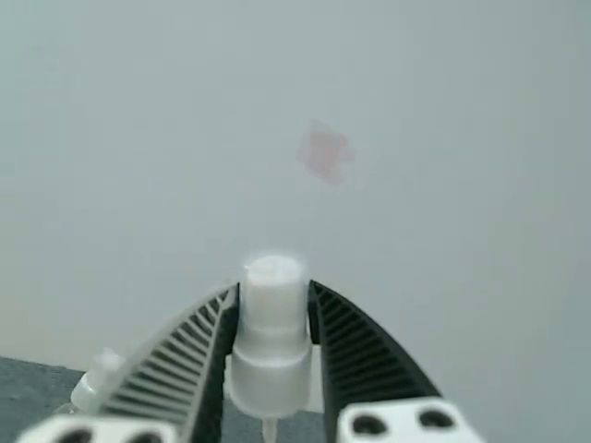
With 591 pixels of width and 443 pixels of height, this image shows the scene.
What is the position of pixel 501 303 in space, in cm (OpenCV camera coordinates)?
(36.6, 14.0, 73.9)

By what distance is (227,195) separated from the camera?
52.7 cm

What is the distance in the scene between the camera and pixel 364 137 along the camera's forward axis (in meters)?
0.573

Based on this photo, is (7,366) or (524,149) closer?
(7,366)

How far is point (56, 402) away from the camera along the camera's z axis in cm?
46.0

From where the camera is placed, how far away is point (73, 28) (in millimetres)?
434

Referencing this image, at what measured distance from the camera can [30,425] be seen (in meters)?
0.410

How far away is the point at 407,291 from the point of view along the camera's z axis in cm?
66.0

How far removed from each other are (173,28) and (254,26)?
9.3 centimetres

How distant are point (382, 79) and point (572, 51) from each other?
32.5 cm

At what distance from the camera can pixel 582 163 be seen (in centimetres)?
71.3

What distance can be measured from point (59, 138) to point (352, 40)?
365mm

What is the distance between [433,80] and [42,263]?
0.546m

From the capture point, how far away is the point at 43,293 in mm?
476

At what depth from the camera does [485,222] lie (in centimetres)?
67.9

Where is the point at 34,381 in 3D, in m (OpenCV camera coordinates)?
(-0.299, 0.181, 0.478)

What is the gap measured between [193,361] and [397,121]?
54.7 cm

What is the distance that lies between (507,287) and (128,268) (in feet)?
2.031

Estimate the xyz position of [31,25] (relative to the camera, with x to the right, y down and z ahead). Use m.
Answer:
(-0.267, -0.202, 0.422)

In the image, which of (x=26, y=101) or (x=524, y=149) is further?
(x=524, y=149)
